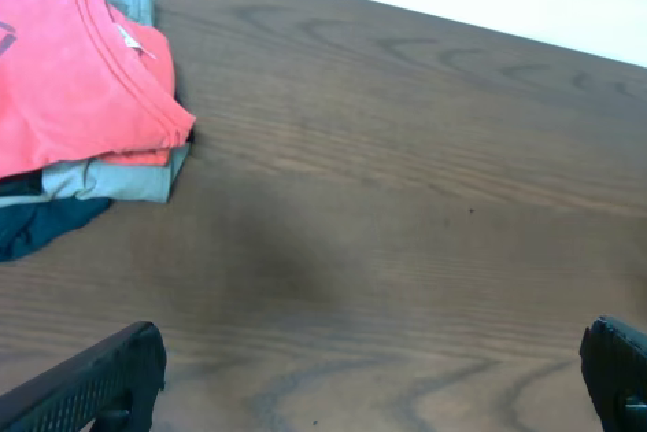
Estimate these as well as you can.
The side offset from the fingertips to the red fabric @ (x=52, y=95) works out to 23.3 centimeters left.
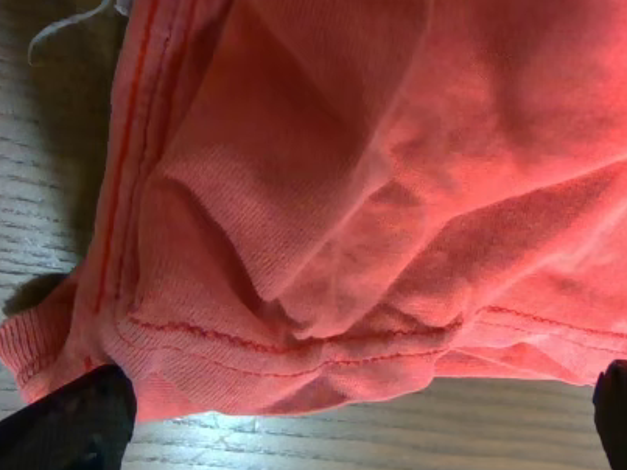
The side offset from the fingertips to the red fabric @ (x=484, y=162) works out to 3.1 centimeters right.
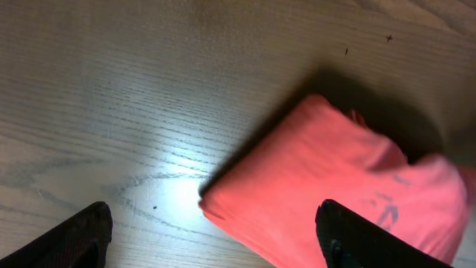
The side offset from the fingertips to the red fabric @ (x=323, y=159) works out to 9.9 centimeters right.
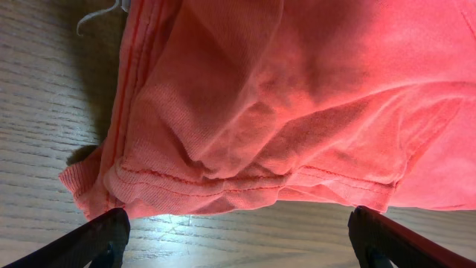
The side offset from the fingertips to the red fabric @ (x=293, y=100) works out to 2.8 centimeters right.
